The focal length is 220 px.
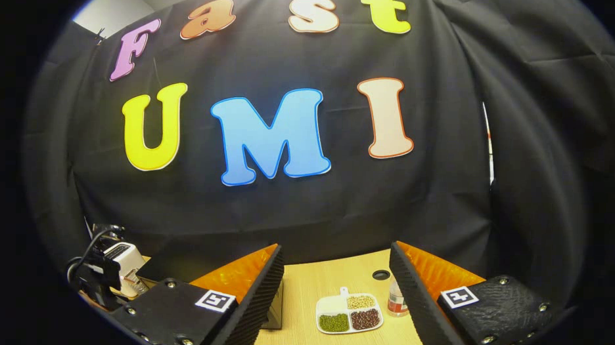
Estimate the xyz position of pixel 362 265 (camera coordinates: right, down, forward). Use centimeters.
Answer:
(16.4, 33.8, 59.2)

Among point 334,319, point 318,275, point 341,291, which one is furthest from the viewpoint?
point 318,275

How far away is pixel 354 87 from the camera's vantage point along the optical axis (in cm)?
59.4

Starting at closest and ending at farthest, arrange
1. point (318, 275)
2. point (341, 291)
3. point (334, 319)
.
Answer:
1. point (334, 319)
2. point (341, 291)
3. point (318, 275)

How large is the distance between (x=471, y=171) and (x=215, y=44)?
102.3cm

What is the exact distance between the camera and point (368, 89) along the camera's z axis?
593mm

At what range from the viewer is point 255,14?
53.4cm

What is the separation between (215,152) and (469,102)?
2.880 feet

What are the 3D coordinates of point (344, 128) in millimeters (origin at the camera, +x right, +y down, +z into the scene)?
(110, -150, 607)

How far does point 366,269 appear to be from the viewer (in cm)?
56.7

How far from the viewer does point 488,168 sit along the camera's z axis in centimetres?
54.7

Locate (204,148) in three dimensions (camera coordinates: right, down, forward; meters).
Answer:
(-0.321, -0.078, 0.590)

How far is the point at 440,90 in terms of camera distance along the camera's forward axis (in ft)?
1.91

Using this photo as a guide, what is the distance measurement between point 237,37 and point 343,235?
83.3 centimetres

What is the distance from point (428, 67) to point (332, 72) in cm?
37.1

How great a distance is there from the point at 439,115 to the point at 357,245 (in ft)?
1.91

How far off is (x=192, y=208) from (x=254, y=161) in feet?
0.94

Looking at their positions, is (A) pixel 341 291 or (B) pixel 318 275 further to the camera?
(B) pixel 318 275

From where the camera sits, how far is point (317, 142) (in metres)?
0.61

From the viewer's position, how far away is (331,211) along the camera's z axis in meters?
0.64

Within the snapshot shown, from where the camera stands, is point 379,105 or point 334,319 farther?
point 379,105

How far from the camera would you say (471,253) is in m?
0.56
